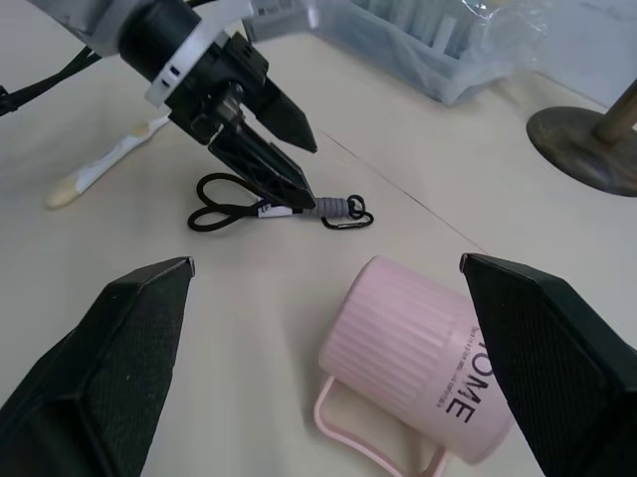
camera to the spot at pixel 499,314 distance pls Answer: 8.5cm
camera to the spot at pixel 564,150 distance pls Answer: 43.8cm
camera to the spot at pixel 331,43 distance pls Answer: 54.3cm
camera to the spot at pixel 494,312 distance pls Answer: 8.7cm
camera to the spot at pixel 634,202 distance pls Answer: 41.0cm
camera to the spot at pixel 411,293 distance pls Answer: 20.4cm
